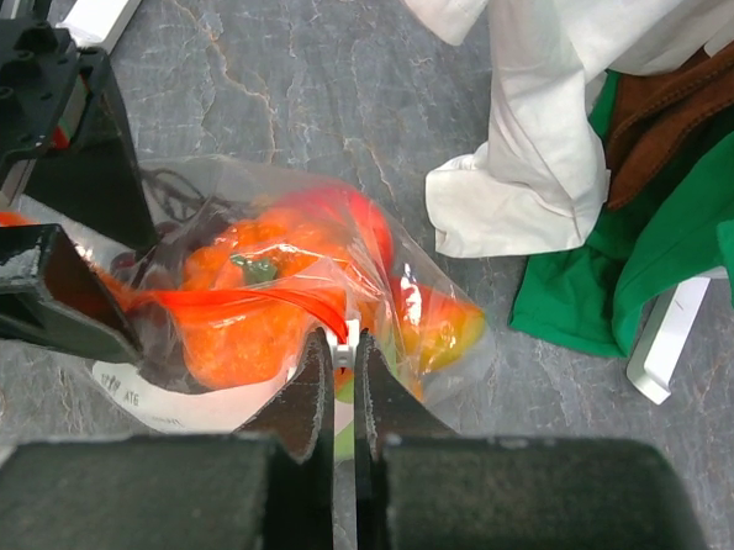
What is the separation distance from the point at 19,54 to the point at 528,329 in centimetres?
38.2

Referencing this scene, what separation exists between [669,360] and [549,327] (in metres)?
0.118

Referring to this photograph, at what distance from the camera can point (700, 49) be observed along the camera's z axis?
38.8 centimetres

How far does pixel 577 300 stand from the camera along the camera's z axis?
0.424 metres

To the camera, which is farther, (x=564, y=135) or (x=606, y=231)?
(x=606, y=231)

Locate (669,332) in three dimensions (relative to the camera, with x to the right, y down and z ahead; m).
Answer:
(0.274, 0.052, 0.441)

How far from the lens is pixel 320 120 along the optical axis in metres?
0.411

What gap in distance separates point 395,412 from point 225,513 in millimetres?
59

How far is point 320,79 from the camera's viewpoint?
1.378 ft

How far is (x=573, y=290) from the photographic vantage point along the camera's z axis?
0.423m

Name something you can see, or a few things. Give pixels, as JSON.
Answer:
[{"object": "red-yellow mango", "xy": [449, 324]}]

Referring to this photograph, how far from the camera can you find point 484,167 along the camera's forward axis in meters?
0.408

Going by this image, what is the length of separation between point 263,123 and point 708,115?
31.6 centimetres

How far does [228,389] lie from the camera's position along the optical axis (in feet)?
0.578

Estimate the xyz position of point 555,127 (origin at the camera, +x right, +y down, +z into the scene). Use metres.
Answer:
(0.122, -0.095, 0.315)

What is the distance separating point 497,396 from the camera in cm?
39.9

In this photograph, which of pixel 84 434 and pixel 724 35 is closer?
pixel 84 434

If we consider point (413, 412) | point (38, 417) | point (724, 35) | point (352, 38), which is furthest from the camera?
point (352, 38)
